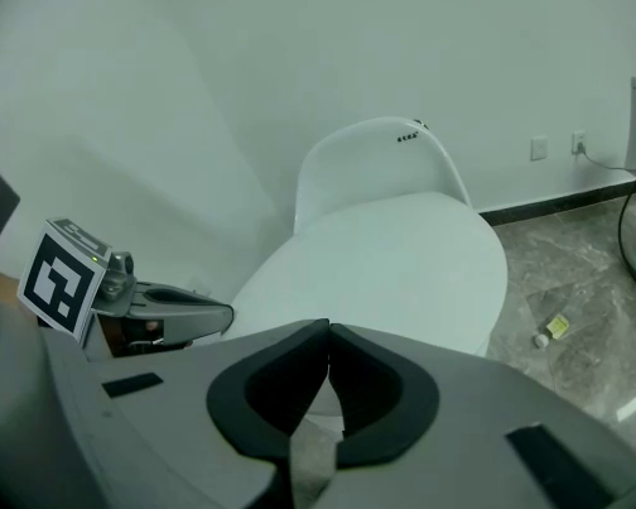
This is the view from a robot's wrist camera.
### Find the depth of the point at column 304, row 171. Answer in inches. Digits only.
17.8

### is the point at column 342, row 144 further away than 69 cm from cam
no

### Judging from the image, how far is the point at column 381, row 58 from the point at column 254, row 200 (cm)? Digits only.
77.1

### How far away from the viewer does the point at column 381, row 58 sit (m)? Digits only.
0.405

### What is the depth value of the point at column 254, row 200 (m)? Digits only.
0.849

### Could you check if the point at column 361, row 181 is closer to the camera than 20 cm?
no

